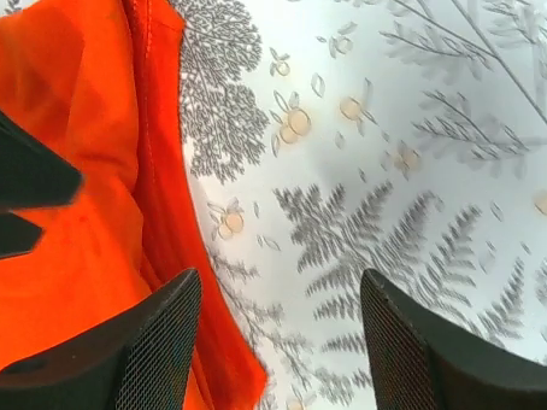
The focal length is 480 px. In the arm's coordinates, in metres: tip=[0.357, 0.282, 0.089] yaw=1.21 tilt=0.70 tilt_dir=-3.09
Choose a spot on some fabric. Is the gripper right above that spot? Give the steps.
Fabric: at (81, 66)
Where the gripper would land: (334, 221)
Offset right in the image: about -0.105 m
Offset up in the image: about 0.069 m
Image right, in the arm's axes = (cos(yaw), sin(yaw)) = (cos(1.21), sin(1.21)) = (0.353, 0.936)
Image up, in the arm's axes = (-sin(yaw), cos(yaw)) = (-0.936, 0.353)
Move = offset right * image right + offset up * image up = -0.105 * (0.353, 0.936) + 0.069 * (-0.936, 0.353) = (-0.102, -0.074) m
Goal = tip + move = (0.357, 0.282) + (-0.102, -0.074) = (0.255, 0.208) m
Length of the move = sqrt((-0.102)^2 + (-0.074)^2) = 0.126 m
Lined up (within 0.02 m)? 0.126 >= 0.02, so no
